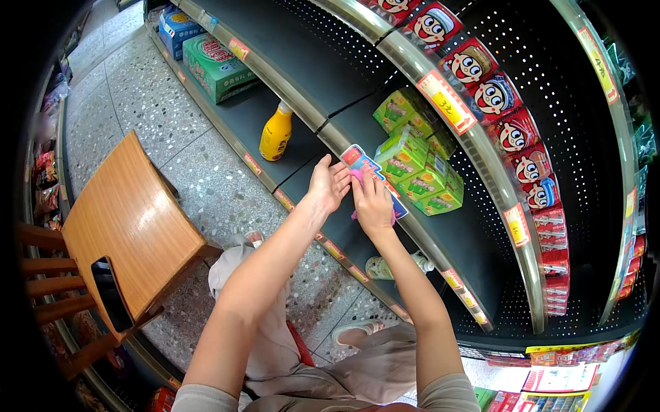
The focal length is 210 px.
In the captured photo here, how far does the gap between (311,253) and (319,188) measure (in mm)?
562

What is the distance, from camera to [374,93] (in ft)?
1.79

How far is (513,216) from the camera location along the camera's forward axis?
0.27m

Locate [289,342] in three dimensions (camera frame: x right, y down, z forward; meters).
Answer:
(-0.109, 0.292, 0.386)

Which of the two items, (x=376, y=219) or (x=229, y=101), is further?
(x=229, y=101)

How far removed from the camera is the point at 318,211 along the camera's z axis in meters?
0.35

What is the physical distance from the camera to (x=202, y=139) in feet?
2.51

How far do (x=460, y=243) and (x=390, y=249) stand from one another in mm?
281

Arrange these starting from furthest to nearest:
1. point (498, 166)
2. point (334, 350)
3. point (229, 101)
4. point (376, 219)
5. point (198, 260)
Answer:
1. point (334, 350)
2. point (229, 101)
3. point (198, 260)
4. point (376, 219)
5. point (498, 166)

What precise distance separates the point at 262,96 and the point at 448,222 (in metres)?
0.84

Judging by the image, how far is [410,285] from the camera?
377 mm

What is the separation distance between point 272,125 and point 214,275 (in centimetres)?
44.4

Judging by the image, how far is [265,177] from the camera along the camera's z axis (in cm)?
72.4

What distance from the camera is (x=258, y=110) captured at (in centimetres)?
75.0

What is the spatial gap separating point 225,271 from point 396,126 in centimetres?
48.2

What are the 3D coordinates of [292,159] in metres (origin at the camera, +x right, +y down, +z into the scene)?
(-0.173, -0.181, 0.746)

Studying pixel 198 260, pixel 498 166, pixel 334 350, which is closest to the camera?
pixel 498 166

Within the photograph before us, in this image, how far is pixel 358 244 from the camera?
805 mm

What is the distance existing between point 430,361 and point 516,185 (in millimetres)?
327

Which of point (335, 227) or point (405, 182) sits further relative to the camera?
point (335, 227)

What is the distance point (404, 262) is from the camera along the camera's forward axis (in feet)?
1.33

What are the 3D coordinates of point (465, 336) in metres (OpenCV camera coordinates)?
(0.541, 0.548, 0.669)

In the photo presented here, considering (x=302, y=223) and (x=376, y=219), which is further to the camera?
(x=376, y=219)
